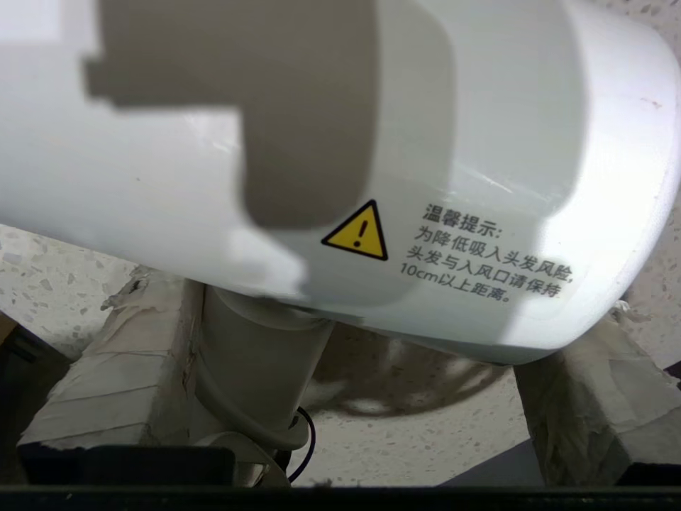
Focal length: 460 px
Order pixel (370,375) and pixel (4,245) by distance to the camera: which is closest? Pixel (4,245), by the look of it.
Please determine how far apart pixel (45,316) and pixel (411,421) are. About 18.1 cm apart.
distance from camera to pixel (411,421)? It's roughly 24.0 cm from the lens.
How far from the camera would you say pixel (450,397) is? Close to 23.3 cm.
